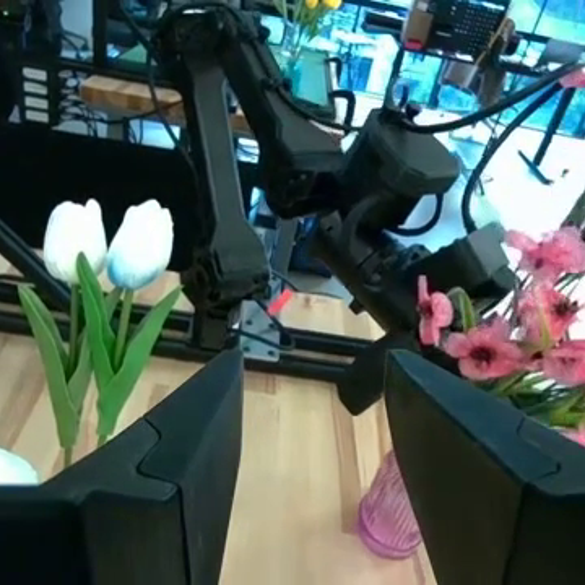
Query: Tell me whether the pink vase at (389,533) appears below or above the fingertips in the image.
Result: below
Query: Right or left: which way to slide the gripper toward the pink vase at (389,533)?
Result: right
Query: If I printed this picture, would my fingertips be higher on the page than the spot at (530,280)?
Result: no
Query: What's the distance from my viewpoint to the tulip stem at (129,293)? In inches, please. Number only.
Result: 12.1
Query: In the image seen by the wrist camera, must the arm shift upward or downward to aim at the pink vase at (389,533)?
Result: down
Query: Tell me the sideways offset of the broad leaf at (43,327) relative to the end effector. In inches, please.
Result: left: 5.6
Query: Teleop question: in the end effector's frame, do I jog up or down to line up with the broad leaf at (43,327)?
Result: down
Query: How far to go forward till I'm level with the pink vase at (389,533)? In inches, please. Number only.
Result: 10.2
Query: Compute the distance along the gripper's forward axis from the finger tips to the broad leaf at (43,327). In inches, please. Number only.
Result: 6.8
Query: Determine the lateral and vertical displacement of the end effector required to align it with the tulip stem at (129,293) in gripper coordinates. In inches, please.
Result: left: 3.8 / down: 2.2
